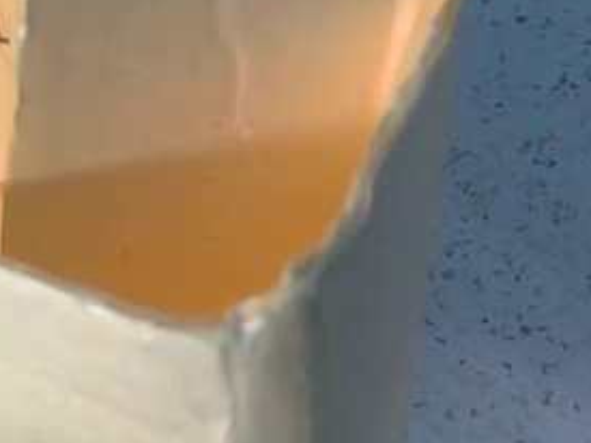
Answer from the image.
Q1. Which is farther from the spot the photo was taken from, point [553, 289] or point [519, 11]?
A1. point [519, 11]

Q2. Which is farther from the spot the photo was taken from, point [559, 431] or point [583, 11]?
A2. point [583, 11]

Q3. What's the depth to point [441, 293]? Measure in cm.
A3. about 26.1 cm

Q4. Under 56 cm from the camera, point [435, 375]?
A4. yes

